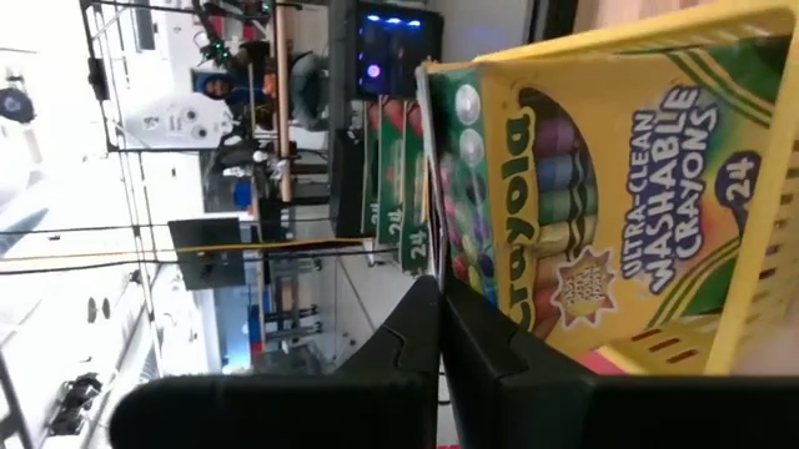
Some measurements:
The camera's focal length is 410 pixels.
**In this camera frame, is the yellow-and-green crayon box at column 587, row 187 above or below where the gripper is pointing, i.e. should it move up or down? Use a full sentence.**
To be aimed dead at the yellow-and-green crayon box at column 587, row 187, I should move in my camera view up.

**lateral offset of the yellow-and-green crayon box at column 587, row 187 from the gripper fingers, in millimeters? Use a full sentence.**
To be in line with the yellow-and-green crayon box at column 587, row 187, the fingertips should slide 42mm to the right.

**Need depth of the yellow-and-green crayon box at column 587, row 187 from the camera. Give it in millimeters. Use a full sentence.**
In this image, the depth of the yellow-and-green crayon box at column 587, row 187 is roughly 114mm.

